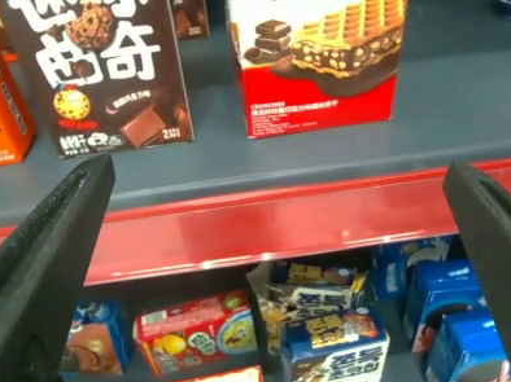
Q1. The red box at <188, 334> — how long is it? Report lengths in centimetres.
A1. 15.1 cm.

Q2. So how far away from us is the dark box at <82, 5> in this picture? Report lengths in centimetres.
A2. 21.9 cm.

Q3. Please compute the straight-line distance between the red box at <188, 334> and the dark box at <82, 5>. Report lengths in centimetres.
A3. 44.2 cm.

